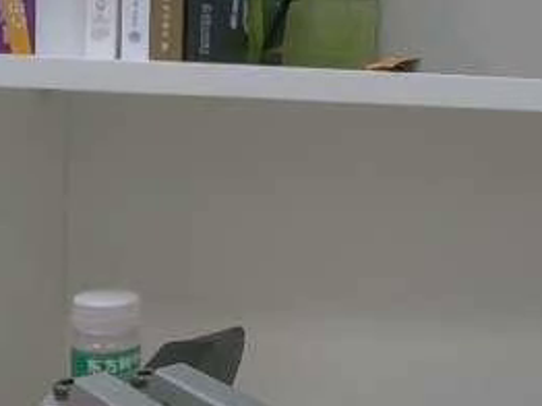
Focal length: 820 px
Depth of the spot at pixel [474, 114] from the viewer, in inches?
24.9 in.
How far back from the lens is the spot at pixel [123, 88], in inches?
18.0 in.
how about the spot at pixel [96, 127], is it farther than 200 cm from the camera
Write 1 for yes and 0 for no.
0
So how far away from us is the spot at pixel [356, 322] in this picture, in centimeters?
70.8 cm.
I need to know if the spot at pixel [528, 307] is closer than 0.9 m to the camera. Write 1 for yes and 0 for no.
1
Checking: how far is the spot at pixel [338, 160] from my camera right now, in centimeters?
69.2 cm.
